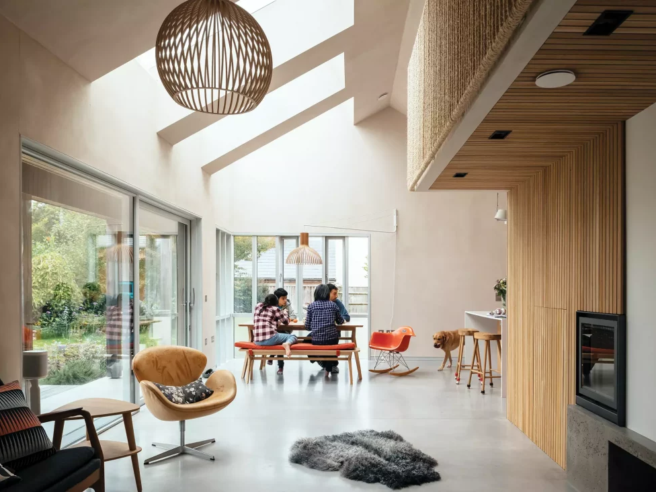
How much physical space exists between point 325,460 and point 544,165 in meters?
2.91

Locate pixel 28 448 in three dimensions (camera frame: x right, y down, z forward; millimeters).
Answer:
(-1483, 1004, 2736)

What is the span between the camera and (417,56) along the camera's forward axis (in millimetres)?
4641

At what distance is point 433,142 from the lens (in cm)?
385

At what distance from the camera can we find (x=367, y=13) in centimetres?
571

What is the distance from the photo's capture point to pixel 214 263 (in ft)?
27.9

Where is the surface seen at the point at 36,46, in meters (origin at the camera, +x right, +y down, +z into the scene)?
(-1.95, -1.33, 3.70)

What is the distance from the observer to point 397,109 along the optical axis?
9.94 meters

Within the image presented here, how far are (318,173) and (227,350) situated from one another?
351 cm

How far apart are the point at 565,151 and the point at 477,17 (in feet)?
6.53

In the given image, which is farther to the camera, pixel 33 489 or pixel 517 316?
pixel 517 316

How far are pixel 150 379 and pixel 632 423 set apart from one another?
11.6 feet

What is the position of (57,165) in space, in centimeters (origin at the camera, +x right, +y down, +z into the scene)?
(-205, -61, 418)

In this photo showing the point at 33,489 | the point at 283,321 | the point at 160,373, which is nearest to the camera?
the point at 33,489

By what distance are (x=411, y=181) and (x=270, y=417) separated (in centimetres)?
273

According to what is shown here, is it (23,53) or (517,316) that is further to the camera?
(517,316)

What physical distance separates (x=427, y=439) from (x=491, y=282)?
5.34m

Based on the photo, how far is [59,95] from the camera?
3.96 metres

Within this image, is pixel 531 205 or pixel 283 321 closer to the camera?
pixel 531 205

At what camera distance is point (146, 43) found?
4.31 metres

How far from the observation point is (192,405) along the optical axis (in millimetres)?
4161

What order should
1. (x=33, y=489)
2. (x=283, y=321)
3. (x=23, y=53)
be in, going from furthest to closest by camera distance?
(x=283, y=321), (x=23, y=53), (x=33, y=489)

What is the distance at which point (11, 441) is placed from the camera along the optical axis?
268cm
